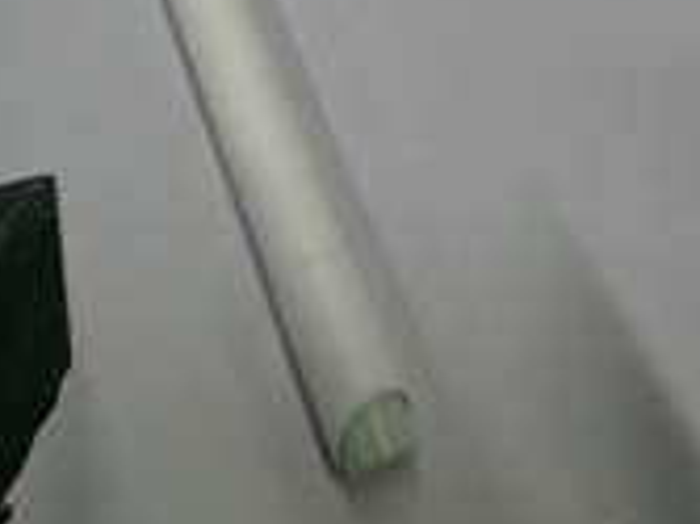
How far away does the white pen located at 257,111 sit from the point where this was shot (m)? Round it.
The camera is 0.14 meters from the white pen located at 257,111.
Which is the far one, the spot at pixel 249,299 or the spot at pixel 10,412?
The spot at pixel 249,299 is the farther one.
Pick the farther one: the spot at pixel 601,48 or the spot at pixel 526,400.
Looks like the spot at pixel 601,48.
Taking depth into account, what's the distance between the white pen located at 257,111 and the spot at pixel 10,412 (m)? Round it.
Close to 0.07 meters.
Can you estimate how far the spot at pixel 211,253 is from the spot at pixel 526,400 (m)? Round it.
It comes to 0.05 meters.
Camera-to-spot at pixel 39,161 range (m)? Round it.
The camera is 0.15 meters from the spot at pixel 39,161.
